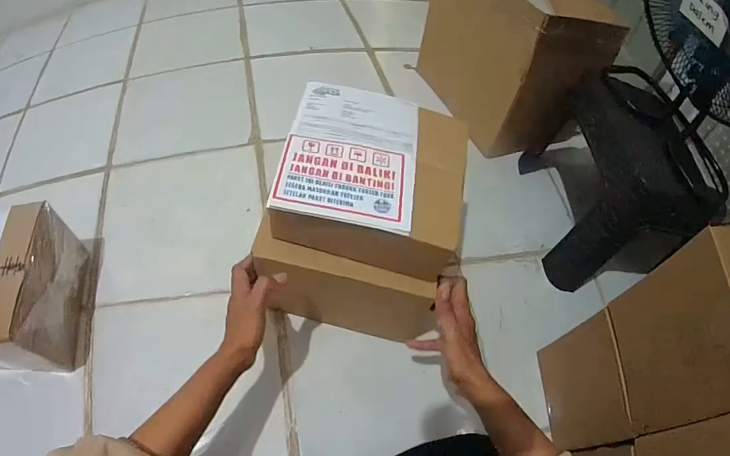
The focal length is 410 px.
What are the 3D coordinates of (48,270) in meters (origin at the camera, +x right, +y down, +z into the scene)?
(-0.444, 0.049, 0.454)

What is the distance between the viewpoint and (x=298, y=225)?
0.45m

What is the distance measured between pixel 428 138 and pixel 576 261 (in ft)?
1.25

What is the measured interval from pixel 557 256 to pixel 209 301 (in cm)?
60.0

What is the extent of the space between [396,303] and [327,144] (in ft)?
0.71

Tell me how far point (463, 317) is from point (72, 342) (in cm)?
56.9

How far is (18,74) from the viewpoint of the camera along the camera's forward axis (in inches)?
34.65

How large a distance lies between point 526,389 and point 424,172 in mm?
402

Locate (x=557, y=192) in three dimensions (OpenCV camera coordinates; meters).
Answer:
(0.424, -0.088, 0.828)

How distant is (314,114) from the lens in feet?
1.57

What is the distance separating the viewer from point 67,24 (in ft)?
3.42

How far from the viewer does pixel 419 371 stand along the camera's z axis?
23.57 inches

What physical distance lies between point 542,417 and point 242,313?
515 millimetres

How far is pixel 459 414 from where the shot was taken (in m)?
0.58

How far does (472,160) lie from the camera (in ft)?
2.70

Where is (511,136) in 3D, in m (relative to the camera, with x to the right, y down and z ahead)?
(0.305, -0.189, 0.794)

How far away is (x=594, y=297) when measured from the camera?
667 mm

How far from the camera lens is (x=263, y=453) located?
491 mm
